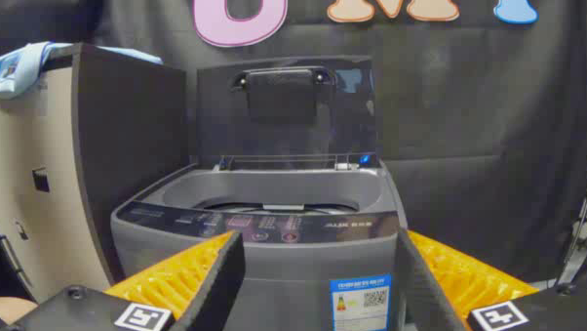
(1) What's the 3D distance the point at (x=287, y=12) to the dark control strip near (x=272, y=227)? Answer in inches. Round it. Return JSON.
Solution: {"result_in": 23}
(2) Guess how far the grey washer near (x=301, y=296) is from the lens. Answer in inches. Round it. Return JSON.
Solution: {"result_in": 12}
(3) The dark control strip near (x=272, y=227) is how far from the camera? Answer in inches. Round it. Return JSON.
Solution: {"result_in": 14}
